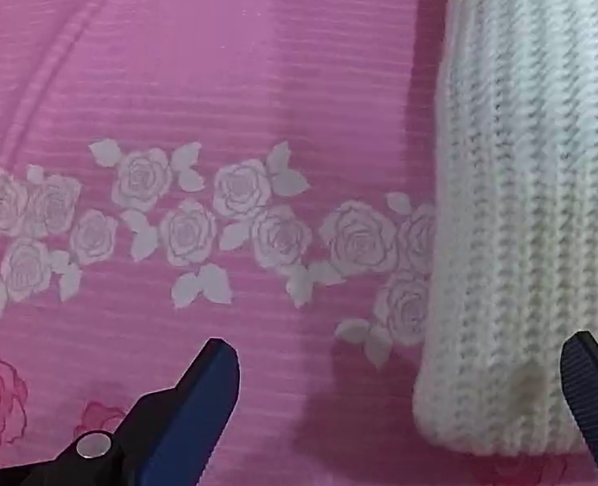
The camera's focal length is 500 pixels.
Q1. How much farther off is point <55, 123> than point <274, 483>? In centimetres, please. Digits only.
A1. 4.1

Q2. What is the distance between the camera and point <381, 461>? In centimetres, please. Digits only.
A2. 15.0

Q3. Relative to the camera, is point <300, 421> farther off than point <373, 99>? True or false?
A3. false

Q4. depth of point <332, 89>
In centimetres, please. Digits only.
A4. 19.1

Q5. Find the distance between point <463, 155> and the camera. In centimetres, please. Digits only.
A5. 14.1

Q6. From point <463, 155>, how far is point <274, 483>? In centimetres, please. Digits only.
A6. 11.9

